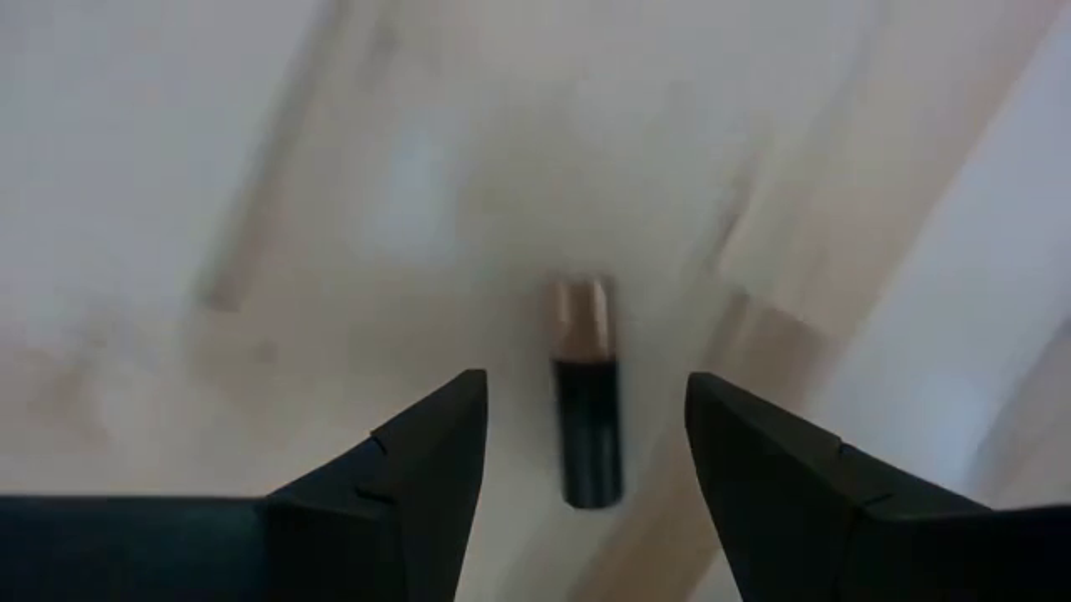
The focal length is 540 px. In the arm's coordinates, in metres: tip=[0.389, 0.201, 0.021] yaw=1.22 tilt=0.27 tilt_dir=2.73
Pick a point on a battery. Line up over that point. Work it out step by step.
Battery: pixel (588, 402)
Where the gripper would land: (585, 386)
Error right in the image ≈ 0.001 m
Error up in the image ≈ -0.004 m
Image right, in the arm's axes = (cos(yaw), sin(yaw)) = (cos(1.22), sin(1.22)) = (0.344, 0.939)
Image up, in the arm's axes = (-sin(yaw), cos(yaw)) = (-0.939, 0.344)
Move = error right × image right + error up × image up = 0.001 × (0.344, 0.939) + (-0.004) × (-0.939, 0.344) = (0.004, 0.000) m
Target = tip + move = (0.389, 0.201) + (0.004, 0.000) = (0.393, 0.201) m
Distance to move = √(0.004² + 0.000²) = 0.004 m
Lined up before moving (within 0.02 m)? 0.004 < 0.02, so yes
